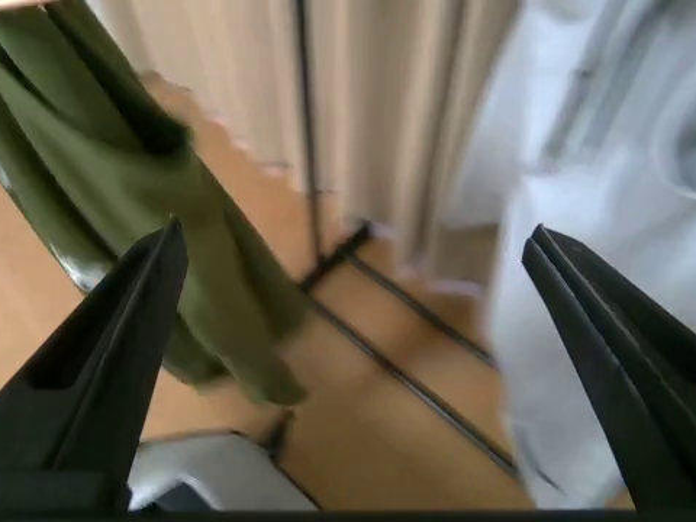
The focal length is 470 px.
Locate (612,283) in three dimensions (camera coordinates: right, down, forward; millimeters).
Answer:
(62, 5, 113)

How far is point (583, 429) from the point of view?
1.805 ft

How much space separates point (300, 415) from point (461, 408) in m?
0.339

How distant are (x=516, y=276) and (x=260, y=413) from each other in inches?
26.48

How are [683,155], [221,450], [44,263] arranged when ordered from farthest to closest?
[44,263] → [221,450] → [683,155]

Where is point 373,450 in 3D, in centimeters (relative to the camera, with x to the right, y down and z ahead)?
(5.1, 38.1, 94.9)

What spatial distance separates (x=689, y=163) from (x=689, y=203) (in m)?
0.028

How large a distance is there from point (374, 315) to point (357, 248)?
0.618 ft

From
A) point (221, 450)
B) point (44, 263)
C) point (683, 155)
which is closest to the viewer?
point (683, 155)

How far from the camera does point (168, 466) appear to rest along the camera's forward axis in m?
0.677

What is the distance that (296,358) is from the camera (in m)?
1.055

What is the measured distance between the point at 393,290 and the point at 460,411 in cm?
30.6

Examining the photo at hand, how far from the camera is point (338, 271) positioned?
3.845 ft

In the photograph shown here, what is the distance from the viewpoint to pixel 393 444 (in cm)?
95.2

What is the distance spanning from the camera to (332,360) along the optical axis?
104.4 cm

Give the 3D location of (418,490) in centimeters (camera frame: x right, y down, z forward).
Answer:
(13.5, 44.2, 90.8)

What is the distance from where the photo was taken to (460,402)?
100.4 centimetres

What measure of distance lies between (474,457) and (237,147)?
3.407ft

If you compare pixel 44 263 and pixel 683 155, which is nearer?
pixel 683 155

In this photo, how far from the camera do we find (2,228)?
1280mm

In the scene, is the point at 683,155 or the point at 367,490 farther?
the point at 367,490

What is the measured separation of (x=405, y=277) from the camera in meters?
1.146
